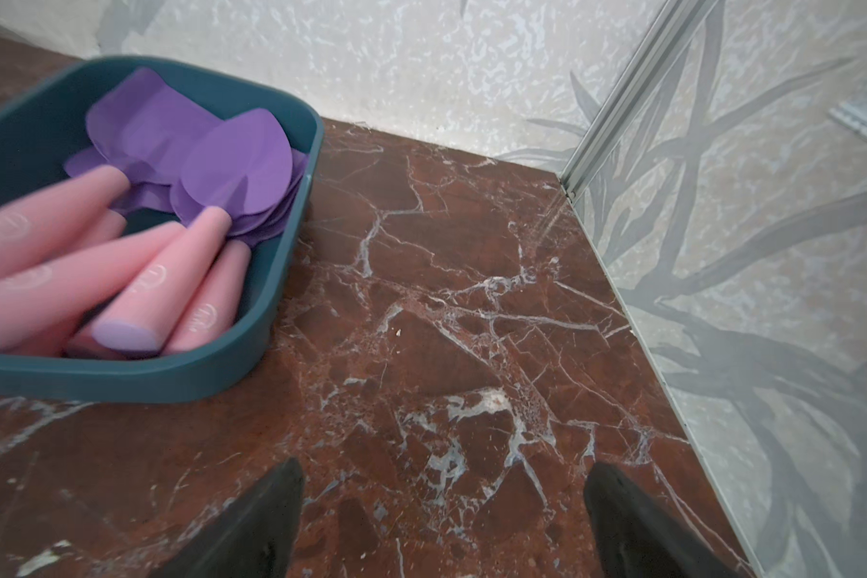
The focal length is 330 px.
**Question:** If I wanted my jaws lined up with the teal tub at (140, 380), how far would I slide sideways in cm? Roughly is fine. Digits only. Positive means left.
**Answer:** 13

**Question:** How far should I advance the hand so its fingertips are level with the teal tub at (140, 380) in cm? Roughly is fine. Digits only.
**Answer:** 5

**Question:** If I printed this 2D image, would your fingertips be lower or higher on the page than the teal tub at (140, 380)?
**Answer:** lower

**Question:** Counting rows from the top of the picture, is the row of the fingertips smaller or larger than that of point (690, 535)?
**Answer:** smaller

